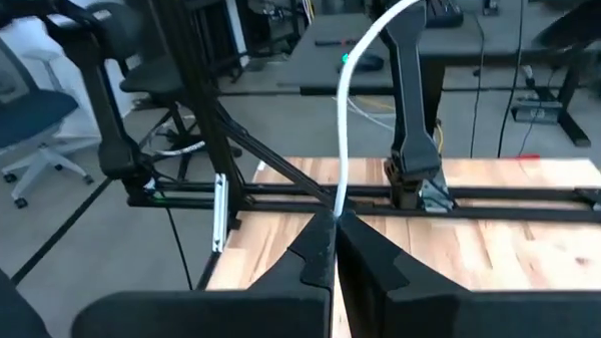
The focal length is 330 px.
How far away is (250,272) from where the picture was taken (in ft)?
1.972

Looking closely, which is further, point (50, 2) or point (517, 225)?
point (517, 225)

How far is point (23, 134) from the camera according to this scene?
74.06 inches

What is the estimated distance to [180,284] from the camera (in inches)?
58.15

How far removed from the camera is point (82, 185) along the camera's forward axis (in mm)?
2155

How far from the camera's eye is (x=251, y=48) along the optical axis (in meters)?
3.176

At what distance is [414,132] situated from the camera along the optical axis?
557 mm

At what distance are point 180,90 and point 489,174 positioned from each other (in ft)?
5.076

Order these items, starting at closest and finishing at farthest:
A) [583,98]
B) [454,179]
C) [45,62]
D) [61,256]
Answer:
1. [454,179]
2. [61,256]
3. [45,62]
4. [583,98]

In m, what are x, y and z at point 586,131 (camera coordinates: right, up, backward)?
(1.835, 0.238, -2.022)

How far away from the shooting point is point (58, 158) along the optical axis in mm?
2195

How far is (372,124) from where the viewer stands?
230.9cm

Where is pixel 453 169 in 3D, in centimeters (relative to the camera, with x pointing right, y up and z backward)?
(35.3, 0.0, -73.9)

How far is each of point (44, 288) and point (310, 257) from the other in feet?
6.574

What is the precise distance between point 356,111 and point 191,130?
1.215 metres

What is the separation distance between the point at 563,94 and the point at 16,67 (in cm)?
358.5

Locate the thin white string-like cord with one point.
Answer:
(344, 105)

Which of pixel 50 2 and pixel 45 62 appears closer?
pixel 50 2
